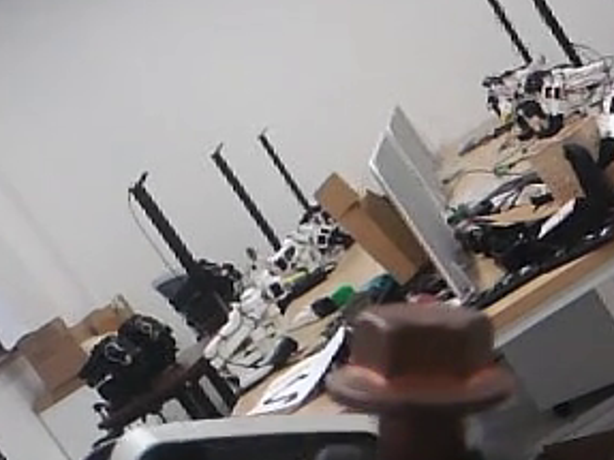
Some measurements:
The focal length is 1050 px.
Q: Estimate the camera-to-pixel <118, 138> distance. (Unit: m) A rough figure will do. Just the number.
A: 5.1
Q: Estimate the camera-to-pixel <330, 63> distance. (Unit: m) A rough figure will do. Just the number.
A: 4.8
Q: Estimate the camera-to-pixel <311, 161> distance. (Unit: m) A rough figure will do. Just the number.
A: 4.9
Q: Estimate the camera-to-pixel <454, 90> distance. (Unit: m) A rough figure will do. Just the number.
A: 4.7
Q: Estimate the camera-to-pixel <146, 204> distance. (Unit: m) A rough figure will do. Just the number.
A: 2.7
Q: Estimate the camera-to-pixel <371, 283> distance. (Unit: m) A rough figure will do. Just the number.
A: 2.4
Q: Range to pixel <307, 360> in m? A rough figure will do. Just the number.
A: 2.2
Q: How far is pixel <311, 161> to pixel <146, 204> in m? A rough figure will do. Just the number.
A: 2.3
